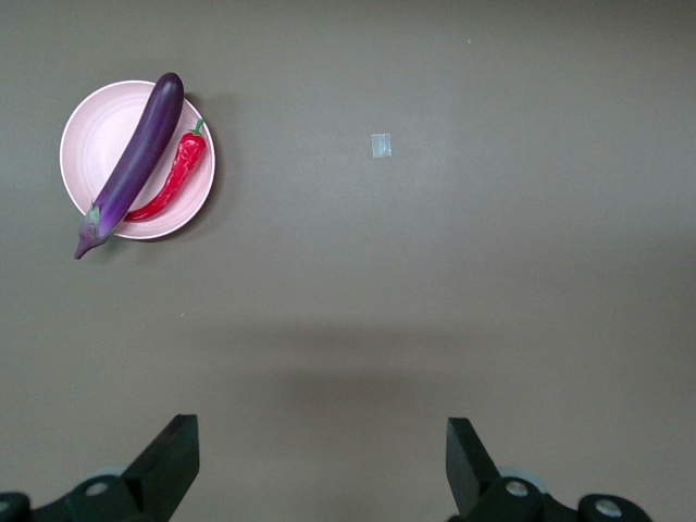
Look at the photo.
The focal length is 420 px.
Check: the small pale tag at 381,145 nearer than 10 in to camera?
No

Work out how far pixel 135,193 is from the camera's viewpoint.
20.8 in

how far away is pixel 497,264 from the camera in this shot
22.0 in

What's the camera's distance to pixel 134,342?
22.7 in

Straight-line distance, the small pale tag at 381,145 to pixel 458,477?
18.6 in

